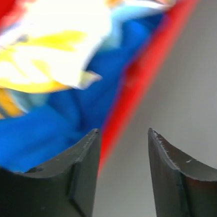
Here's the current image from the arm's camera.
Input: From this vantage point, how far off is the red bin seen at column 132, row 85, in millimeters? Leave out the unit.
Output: 268
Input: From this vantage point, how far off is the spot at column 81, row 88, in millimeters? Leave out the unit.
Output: 280
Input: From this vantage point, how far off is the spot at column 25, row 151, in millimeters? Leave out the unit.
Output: 227
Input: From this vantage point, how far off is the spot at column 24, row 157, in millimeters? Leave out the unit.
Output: 224
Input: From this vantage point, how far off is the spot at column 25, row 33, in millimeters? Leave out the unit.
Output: 324
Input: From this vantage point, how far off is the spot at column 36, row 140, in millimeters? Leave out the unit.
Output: 236
